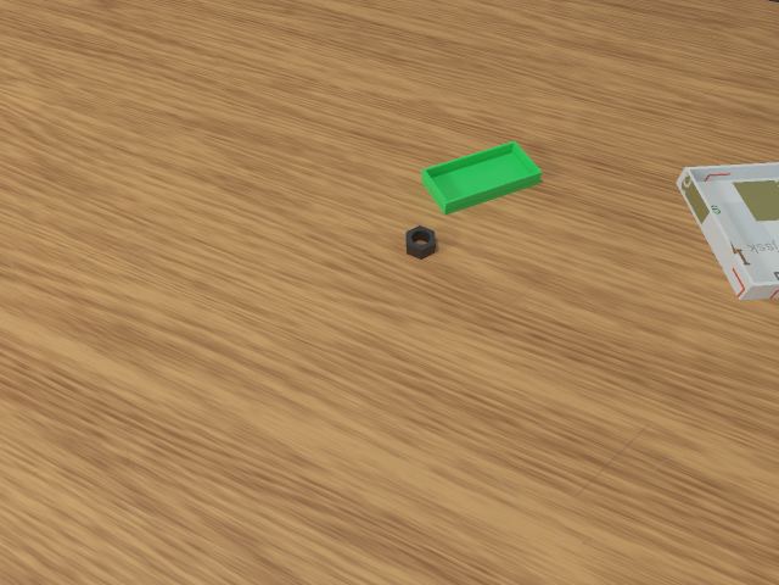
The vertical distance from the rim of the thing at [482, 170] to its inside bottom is 0.8 centimeters.
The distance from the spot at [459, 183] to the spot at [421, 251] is 6.5 centimeters.
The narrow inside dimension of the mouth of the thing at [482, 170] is 2.9 centimeters.
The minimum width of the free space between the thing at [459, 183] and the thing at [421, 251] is 2.1 centimeters.
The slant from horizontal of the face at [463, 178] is 0 degrees.
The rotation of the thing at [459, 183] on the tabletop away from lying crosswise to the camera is 24 degrees.
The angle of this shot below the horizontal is 54 degrees.
